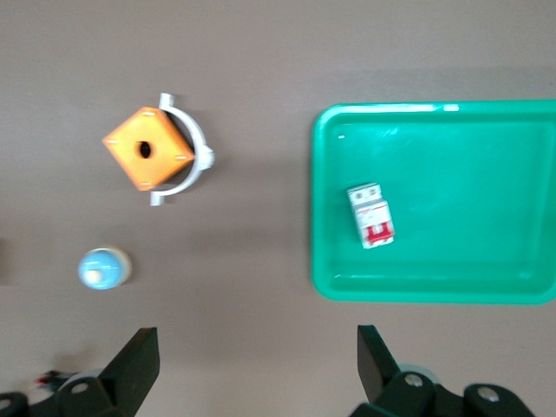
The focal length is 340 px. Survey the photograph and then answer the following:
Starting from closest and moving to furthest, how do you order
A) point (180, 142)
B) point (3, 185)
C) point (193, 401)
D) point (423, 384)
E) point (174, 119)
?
1. point (423, 384)
2. point (180, 142)
3. point (174, 119)
4. point (3, 185)
5. point (193, 401)

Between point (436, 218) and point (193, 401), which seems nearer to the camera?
point (436, 218)

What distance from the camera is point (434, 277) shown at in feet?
1.551

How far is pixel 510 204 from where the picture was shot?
443 millimetres

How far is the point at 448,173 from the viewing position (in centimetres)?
44.2

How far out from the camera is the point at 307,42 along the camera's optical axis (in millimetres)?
423

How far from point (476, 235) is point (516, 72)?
0.688 ft

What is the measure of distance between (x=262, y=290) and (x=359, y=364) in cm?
36.5

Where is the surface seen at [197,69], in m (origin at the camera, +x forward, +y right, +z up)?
(0.442, -0.106, 0.182)

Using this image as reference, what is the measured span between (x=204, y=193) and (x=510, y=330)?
483 mm

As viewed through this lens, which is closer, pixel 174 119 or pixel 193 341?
pixel 174 119

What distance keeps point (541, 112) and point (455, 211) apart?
0.151m

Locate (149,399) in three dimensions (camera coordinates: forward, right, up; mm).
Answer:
(563, -216, -321)

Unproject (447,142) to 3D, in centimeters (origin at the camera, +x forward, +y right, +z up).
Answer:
(43.4, 21.9, 8.6)

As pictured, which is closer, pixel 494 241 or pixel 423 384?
pixel 423 384

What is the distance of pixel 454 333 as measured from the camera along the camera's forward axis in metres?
0.491

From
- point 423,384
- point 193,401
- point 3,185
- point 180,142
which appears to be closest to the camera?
point 423,384

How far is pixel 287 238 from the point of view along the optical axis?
1.580 feet

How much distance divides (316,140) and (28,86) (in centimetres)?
40.4

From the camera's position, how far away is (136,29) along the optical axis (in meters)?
0.437

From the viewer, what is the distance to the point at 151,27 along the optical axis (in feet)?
1.428

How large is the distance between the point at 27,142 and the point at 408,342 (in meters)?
0.628

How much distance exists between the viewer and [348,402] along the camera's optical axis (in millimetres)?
531
